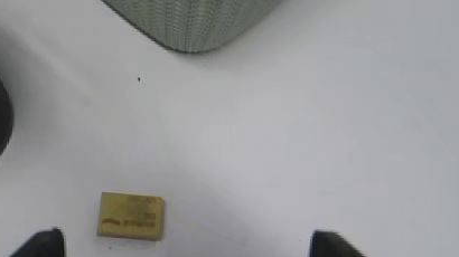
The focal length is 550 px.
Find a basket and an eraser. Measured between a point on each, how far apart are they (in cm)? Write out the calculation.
Basket: at (196, 9), depth ~ 25.5 cm
Eraser: at (131, 216), depth ~ 28.4 cm
Gap in the image plane ~ 10.6 cm
Depth gap = 28.4 - 25.5 = 2.9 cm
Straight-line distance = sqrt(gap in the image plane**2 + depth gap**2) = sqrt(10.6**2 + 2.9**2) = 11.0 cm
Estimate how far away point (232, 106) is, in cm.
32.2
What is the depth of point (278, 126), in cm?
31.9
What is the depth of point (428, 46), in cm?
34.5
